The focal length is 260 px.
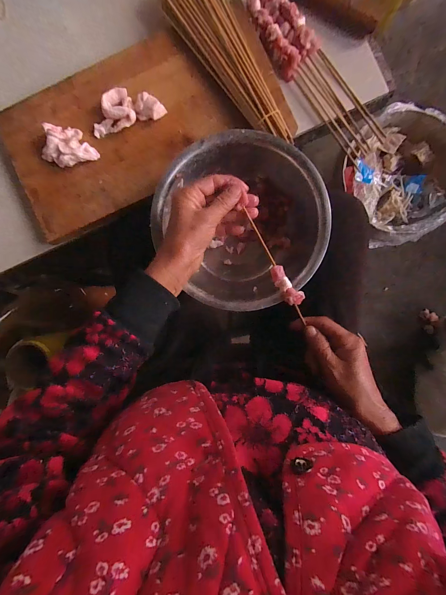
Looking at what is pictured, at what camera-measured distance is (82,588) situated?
127mm

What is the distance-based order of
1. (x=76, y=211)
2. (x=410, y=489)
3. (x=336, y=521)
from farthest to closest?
1. (x=76, y=211)
2. (x=410, y=489)
3. (x=336, y=521)

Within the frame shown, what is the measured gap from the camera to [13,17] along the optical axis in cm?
39.9

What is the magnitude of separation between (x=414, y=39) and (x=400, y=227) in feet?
2.166

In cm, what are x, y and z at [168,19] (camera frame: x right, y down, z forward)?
(-7.5, -38.4, 36.4)

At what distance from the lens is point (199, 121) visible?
378mm

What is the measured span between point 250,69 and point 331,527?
1.588 feet

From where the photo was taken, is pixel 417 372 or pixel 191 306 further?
pixel 417 372

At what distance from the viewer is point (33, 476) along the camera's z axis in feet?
0.693

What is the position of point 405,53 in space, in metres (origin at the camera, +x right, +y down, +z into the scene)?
(0.533, -0.709, 0.768)

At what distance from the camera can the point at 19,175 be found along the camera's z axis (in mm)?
385

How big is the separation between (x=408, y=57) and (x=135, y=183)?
0.937 metres

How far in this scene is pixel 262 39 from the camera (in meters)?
0.377

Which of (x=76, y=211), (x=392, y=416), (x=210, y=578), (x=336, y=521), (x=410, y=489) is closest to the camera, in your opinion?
(x=210, y=578)

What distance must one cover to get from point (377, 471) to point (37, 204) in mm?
518

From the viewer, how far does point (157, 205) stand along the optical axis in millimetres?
343

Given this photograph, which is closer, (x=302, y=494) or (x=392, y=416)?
(x=302, y=494)

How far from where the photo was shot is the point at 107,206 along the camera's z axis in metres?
0.385

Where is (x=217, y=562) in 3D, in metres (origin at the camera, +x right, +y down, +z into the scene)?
(-0.003, 0.136, 0.136)

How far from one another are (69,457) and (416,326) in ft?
3.034

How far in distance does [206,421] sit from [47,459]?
0.462 ft

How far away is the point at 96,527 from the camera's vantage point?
14.9 cm

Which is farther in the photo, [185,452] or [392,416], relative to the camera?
[392,416]
